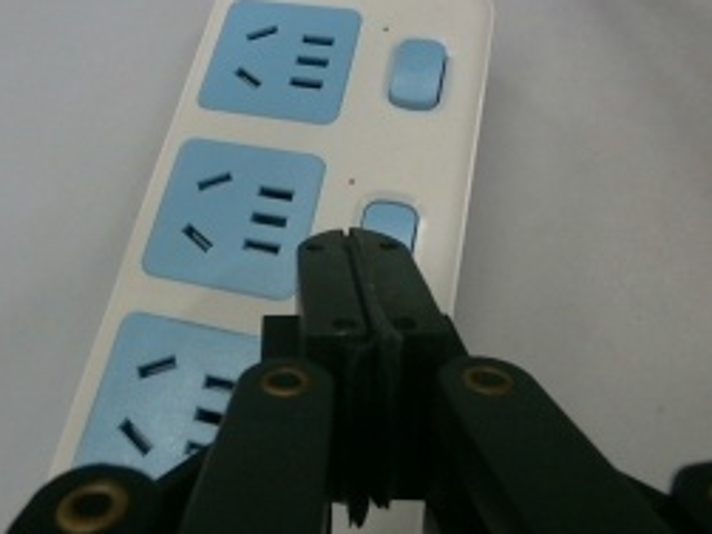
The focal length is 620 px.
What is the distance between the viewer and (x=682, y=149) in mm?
168

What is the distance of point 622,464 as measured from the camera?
142 mm

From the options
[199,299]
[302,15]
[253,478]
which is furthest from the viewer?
[302,15]

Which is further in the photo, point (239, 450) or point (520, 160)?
point (520, 160)

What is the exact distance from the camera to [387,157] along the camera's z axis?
0.137m

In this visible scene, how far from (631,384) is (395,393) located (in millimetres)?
91

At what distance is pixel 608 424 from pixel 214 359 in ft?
0.293

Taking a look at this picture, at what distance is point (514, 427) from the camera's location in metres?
0.066

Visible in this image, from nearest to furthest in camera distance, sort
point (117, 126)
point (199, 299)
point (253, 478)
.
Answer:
point (253, 478)
point (199, 299)
point (117, 126)

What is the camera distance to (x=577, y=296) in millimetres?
156

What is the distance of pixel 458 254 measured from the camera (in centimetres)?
13.1

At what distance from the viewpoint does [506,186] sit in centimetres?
16.6

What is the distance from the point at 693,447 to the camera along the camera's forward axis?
143 mm

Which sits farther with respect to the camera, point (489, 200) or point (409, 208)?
point (489, 200)

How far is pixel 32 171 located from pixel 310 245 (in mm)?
115

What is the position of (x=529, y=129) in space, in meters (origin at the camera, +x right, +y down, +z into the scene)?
(0.047, -0.038, 0.172)

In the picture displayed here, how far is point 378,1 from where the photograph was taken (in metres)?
0.153

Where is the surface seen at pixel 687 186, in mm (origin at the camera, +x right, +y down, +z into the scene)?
(84, -21, 165)

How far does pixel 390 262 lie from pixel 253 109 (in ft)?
0.215

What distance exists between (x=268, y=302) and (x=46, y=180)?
92 millimetres

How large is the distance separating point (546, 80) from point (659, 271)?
0.199ft

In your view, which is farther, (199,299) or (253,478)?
(199,299)

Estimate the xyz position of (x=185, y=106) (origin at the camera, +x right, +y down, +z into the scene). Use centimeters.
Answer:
(-4.1, -3.8, 14.3)
